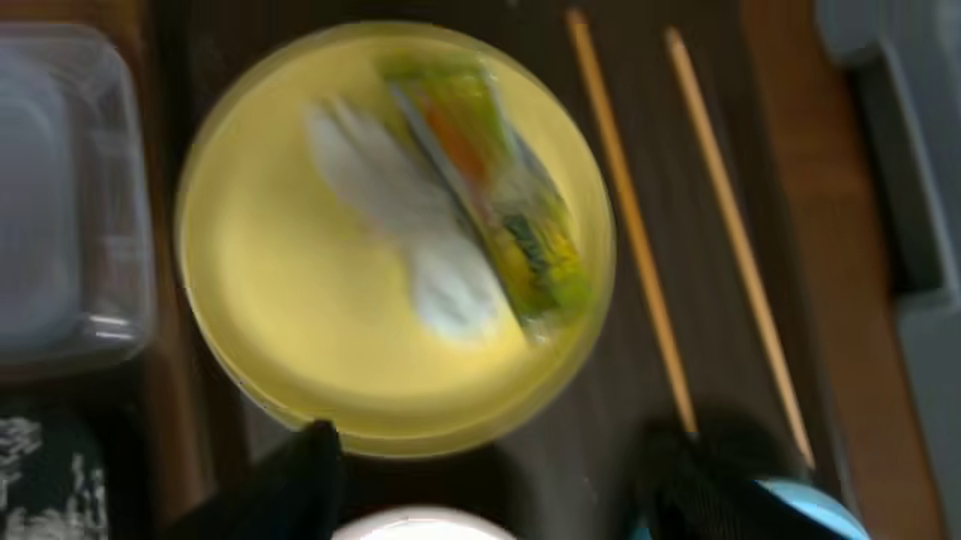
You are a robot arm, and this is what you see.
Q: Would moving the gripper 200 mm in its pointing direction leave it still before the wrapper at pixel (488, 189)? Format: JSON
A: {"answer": false}
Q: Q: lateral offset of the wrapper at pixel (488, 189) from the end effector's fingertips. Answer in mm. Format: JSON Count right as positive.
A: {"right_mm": 3}
